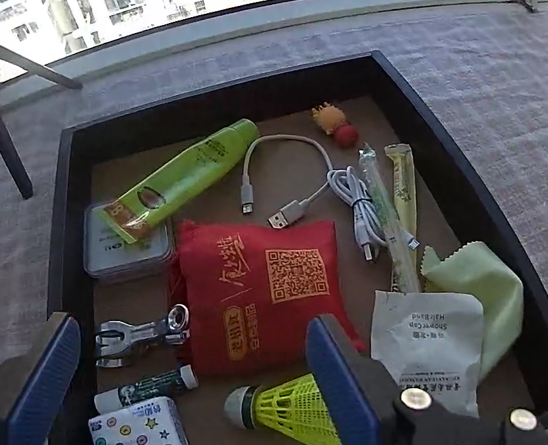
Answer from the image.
In camera coordinates, the point at column 447, row 387 has a depth of 0.216m.
The point at column 13, row 175 and the point at column 19, row 289 differ in depth, and the closer of them is the point at column 19, row 289.
In the real scene, the point at column 13, row 175 and the black tray at pixel column 481, row 194 are separated by 0.420m, point to point.
Out of the point at column 469, row 345 and the black tray at pixel column 481, row 194, closest to the camera is the point at column 469, row 345.
Of the point at column 298, row 122 and the red pouch at pixel column 260, row 293, the shallower in depth is the red pouch at pixel column 260, row 293.
